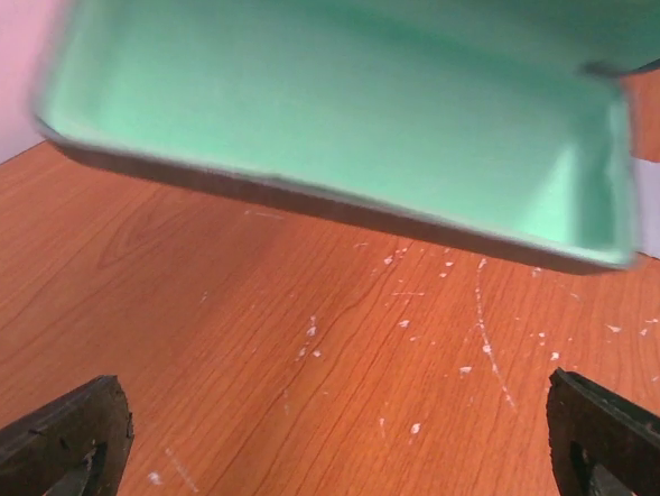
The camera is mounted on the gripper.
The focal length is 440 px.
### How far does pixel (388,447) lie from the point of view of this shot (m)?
Around 0.229 m

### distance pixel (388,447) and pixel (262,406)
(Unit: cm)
Around 7.2 cm

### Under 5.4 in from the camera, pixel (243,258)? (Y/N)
N

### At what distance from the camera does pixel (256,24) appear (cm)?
Around 12.1 cm

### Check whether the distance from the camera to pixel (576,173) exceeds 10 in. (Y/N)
N

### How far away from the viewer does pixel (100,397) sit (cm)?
Around 8.5 cm

